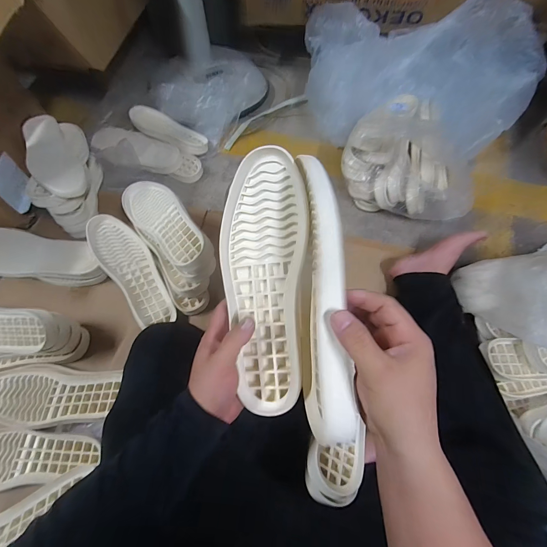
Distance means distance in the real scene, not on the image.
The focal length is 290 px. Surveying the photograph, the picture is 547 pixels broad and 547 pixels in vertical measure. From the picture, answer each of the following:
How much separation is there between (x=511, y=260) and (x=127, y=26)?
110.2 centimetres

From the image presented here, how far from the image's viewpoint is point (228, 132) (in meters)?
0.815

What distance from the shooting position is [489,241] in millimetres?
708

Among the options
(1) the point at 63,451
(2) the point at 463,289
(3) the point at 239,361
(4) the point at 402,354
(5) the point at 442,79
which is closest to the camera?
(4) the point at 402,354

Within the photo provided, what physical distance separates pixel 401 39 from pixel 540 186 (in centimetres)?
52.7

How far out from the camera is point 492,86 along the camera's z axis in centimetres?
77.6

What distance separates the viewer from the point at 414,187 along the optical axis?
2.256 ft

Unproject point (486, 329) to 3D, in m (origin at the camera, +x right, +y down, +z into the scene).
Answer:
(0.420, 0.112, 0.576)

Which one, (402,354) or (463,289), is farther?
(463,289)

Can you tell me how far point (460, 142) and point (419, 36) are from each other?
0.300 m

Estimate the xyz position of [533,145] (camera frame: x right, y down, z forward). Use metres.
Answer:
(0.730, -0.358, 0.841)

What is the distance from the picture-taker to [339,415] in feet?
0.786

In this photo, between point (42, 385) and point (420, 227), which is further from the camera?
point (420, 227)

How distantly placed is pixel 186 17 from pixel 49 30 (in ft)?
1.072

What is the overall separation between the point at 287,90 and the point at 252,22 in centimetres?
20.8

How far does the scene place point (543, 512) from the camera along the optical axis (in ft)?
1.249

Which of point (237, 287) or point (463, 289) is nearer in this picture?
point (237, 287)

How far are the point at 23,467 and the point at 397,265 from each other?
0.794m

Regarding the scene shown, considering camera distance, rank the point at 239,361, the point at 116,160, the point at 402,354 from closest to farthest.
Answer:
the point at 402,354 → the point at 239,361 → the point at 116,160

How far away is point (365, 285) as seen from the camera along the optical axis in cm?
66.5

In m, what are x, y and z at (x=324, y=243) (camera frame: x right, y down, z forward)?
(0.044, -0.025, 0.252)

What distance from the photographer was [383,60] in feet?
2.601

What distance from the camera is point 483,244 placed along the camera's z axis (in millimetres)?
701
